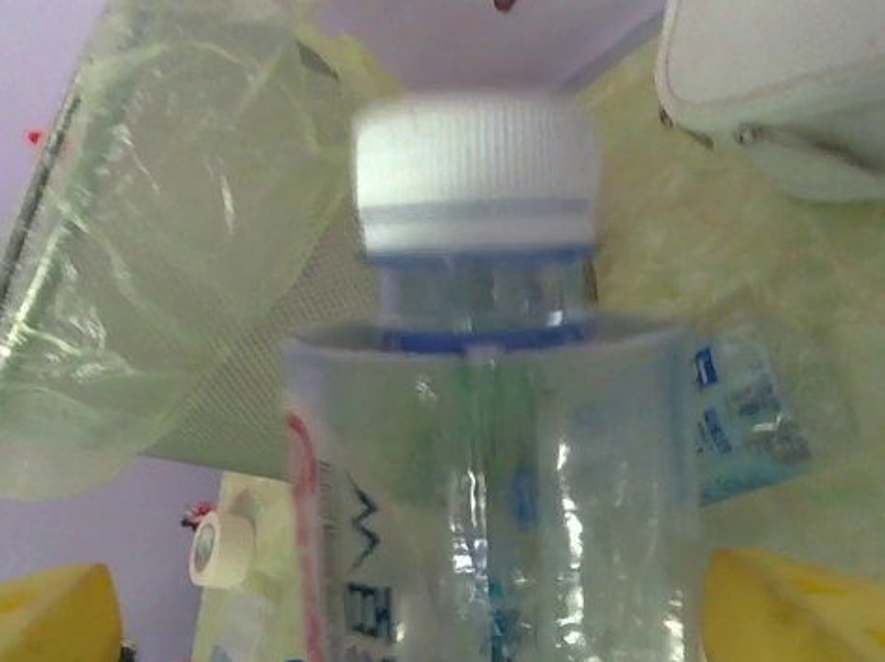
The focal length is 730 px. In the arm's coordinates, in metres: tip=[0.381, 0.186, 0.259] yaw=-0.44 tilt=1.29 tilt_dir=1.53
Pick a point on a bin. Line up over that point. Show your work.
Bin: pixel (90, 214)
Spot straight below the gripper: right of the picture
Error right in the picture ≈ -0.120 m
Error up in the picture ≈ 0.146 m
Picture right, in the arm's axes = (cos(yaw), sin(yaw)) = (cos(-0.44), sin(-0.44)) = (0.905, -0.426)
Picture up, in the arm's axes = (-sin(yaw), cos(yaw)) = (0.426, 0.905)
Move = error right × picture right + error up × picture up = -0.120 × (0.905, -0.426) + 0.146 × (0.426, 0.905) = (-0.046, 0.183) m
New position = tip + move = (0.381, 0.186) + (-0.046, 0.183) = (0.335, 0.369) m
Length of the move = √((-0.046)² + 0.183²) = 0.189 m
Lined up already (within 0.02 m)? 0.189 ≥ 0.02, so no
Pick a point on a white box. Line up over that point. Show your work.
White box: pixel (839, 27)
Spot straight below the gripper: right of the picture
Error right in the picture ≈ 0.056 m, ignoring height (the point only appears left of the landing spot because of the viewpoint)
Error up in the picture ≈ 0.190 m
Picture right, in the arm's axes = (cos(yaw), sin(yaw)) = (cos(-0.44), sin(-0.44)) = (0.905, -0.426)
Picture up, in the arm's axes = (-sin(yaw), cos(yaw)) = (0.426, 0.905)
Move = error right × picture right + error up × picture up = 0.056 × (0.905, -0.426) + 0.190 × (0.426, 0.905) = (0.132, 0.148) m
New position = tip + move = (0.381, 0.186) + (0.132, 0.148) = (0.513, 0.334) m
Length of the move = √(0.132² + 0.148²) = 0.198 m
Lined up already (within 0.02 m)? 0.198 ≥ 0.02, so no
